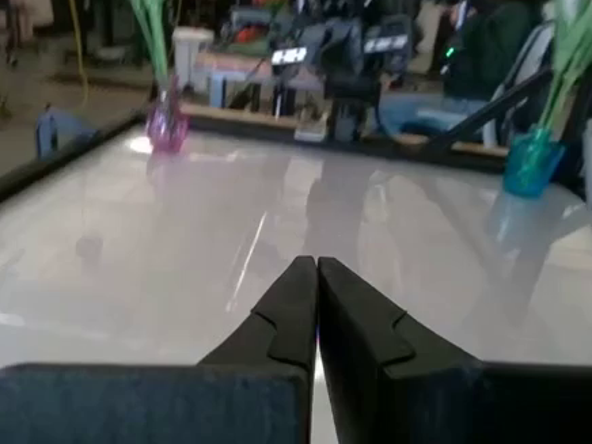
the vase at pixel column 535, row 156 how wide
Use cm. -> 6.5 cm
How far from the camera would you say the vase at pixel column 535, row 156 is (cm)? -> 61.2 cm
Before I go further, how long is the vase at pixel column 535, row 156 (cm)? -> 10.0 cm
